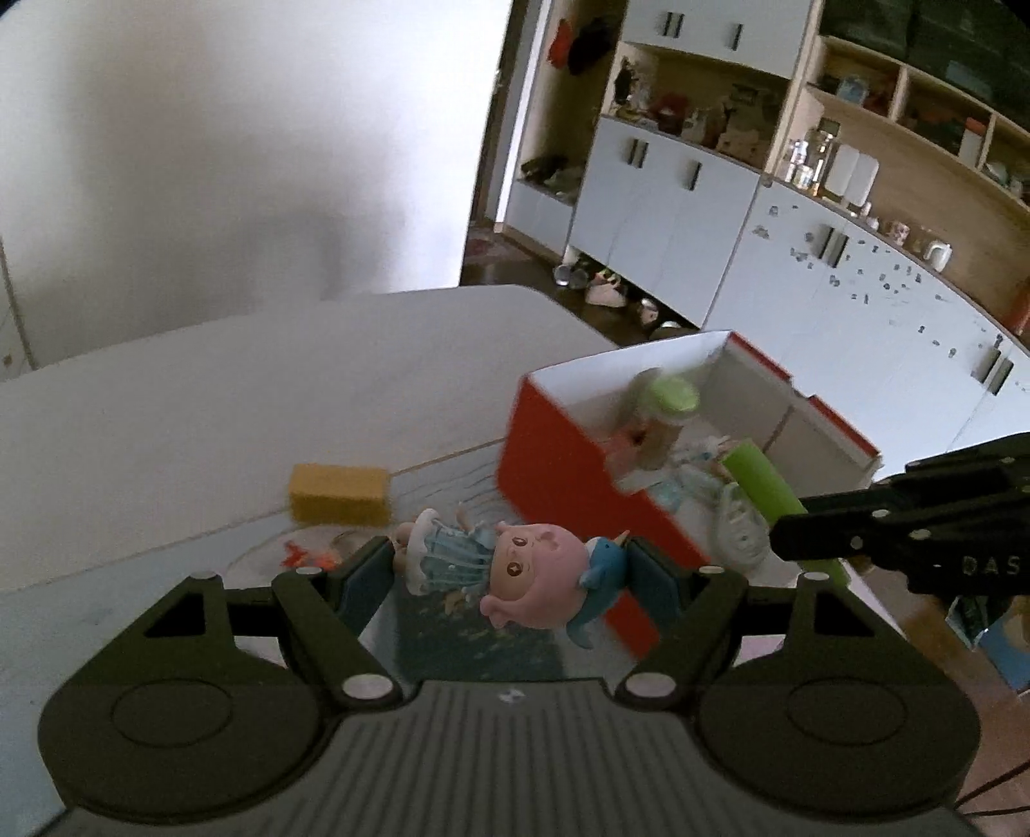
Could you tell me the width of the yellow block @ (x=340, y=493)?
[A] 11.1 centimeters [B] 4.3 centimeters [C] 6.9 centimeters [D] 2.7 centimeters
B
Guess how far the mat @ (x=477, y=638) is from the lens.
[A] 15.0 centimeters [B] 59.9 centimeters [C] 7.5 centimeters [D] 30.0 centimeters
D
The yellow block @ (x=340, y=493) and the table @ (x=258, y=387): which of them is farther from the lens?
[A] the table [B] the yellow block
A
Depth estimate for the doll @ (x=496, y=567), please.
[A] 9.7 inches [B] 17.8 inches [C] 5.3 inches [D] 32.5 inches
C
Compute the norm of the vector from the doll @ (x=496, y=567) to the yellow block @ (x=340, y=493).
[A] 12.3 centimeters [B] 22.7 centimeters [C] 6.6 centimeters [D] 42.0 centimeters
B
